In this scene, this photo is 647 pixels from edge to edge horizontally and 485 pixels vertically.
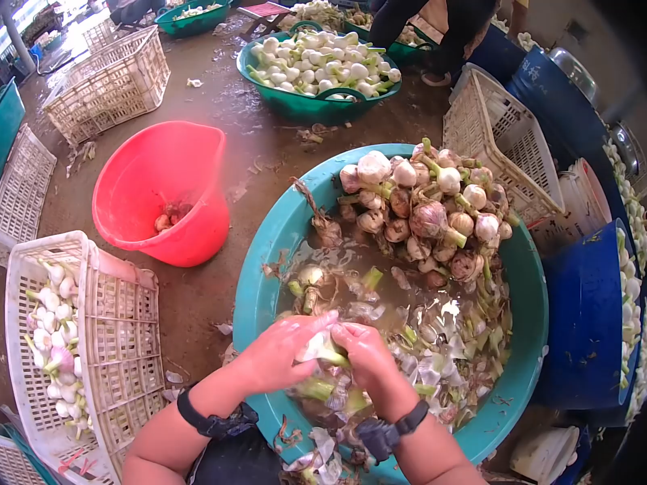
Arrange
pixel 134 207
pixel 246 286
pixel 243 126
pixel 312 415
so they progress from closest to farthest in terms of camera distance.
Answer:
pixel 246 286, pixel 312 415, pixel 134 207, pixel 243 126

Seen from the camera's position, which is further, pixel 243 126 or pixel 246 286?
pixel 243 126

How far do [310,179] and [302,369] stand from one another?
12.54 inches

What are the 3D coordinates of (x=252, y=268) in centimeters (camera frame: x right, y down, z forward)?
(-11.0, 4.0, 37.4)

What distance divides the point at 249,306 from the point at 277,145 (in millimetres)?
540

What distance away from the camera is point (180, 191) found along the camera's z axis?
21.94 inches

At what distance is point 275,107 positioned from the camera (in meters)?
0.685

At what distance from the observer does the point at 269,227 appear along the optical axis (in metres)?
0.402

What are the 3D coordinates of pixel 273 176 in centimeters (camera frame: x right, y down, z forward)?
(-13.9, -18.7, 67.0)

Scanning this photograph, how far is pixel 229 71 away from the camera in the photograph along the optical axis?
82.5cm

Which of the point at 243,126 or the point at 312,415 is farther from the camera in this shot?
the point at 243,126

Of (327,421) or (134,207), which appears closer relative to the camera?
(327,421)

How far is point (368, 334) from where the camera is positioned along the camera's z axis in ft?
1.102

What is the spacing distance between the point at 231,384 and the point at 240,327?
0.369 feet

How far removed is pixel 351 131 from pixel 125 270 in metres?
0.772

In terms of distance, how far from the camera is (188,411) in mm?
204

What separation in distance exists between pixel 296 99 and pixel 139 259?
628 mm

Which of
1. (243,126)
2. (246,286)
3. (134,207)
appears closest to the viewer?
(246,286)

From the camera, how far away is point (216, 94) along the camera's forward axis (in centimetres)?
76.6

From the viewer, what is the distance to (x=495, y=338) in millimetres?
501

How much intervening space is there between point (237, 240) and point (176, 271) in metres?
0.178

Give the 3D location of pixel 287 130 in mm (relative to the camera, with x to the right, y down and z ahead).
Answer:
(-111, -369, 749)

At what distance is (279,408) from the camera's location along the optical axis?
332 millimetres
